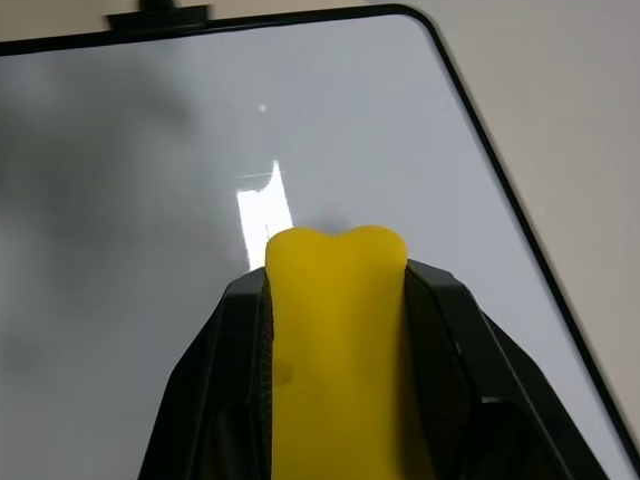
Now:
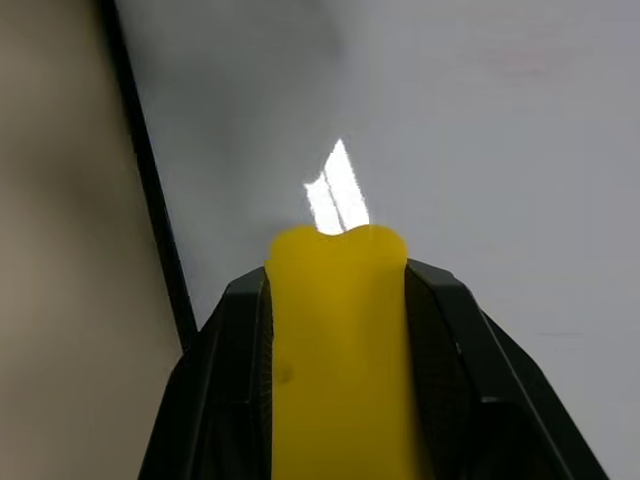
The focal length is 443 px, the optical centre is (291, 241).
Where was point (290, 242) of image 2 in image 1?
moved
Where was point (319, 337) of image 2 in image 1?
moved
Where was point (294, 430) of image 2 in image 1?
moved
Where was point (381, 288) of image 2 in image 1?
moved
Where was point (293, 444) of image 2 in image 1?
moved
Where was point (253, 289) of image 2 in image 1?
on the gripper
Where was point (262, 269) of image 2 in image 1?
on the gripper
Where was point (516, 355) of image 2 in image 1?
on the gripper
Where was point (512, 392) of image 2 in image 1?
on the gripper
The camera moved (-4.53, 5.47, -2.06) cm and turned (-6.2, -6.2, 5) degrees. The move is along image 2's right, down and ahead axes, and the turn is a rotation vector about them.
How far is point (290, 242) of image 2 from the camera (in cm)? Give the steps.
Match in image 1: it moved, so can't triangulate
Depth ~ 9.4 cm
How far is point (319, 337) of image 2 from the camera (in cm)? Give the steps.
Match in image 1: it moved, so can't triangulate
Depth ~ 8.5 cm
